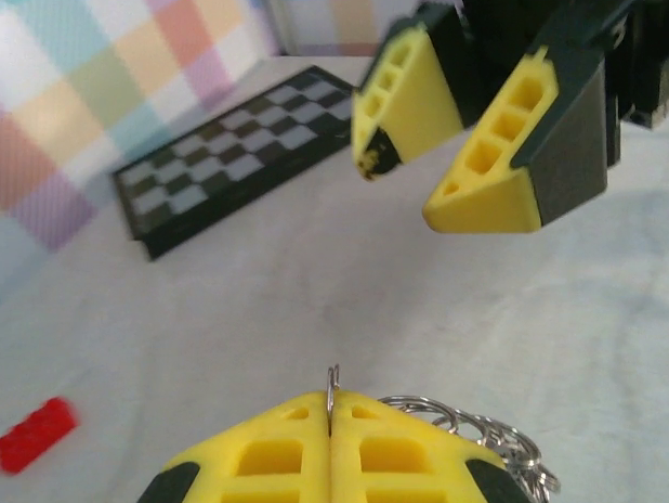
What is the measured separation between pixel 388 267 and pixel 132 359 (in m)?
0.275

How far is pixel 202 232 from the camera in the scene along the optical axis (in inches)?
20.91

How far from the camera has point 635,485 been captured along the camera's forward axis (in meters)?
0.264

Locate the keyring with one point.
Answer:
(331,384)

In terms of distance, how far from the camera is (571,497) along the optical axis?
267 mm

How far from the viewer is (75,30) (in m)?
0.559

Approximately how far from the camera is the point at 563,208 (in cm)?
15.3

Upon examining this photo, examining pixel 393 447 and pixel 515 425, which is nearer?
pixel 393 447

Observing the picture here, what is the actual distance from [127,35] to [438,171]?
500 mm

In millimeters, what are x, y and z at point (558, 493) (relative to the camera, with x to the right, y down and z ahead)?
(142, 153, 268)

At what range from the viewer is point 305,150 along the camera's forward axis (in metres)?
0.541

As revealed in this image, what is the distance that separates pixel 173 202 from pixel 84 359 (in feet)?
0.665

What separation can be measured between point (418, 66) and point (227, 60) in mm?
707

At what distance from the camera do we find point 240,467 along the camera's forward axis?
0.068 metres

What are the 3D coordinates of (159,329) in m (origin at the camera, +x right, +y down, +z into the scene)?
(-0.185, 0.082, 0.444)

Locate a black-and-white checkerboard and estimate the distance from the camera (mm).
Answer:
(231, 154), 561 mm

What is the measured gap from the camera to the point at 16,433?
37.3cm

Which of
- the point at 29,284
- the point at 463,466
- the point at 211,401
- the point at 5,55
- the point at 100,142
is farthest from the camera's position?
the point at 100,142

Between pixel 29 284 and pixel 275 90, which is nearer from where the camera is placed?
pixel 29 284
